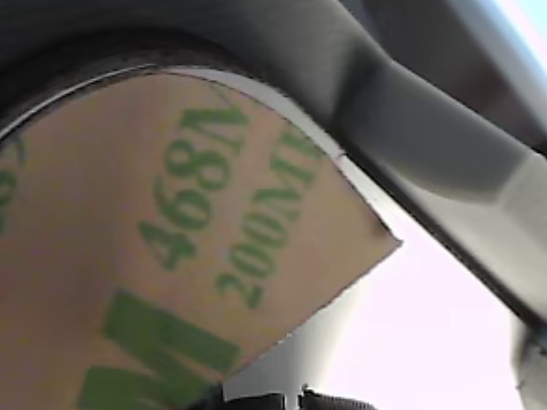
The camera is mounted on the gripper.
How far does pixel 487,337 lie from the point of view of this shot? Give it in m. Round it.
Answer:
It's about 0.15 metres away.
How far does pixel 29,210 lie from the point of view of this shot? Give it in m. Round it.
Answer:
It's about 0.10 metres away.
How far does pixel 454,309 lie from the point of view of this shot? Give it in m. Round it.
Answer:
It's about 0.15 metres away.
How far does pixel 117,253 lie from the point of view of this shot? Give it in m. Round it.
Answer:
It's about 0.11 metres away.
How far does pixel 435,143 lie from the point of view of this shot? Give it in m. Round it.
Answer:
It's about 0.12 metres away.
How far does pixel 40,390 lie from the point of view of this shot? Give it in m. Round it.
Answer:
It's about 0.11 metres away.
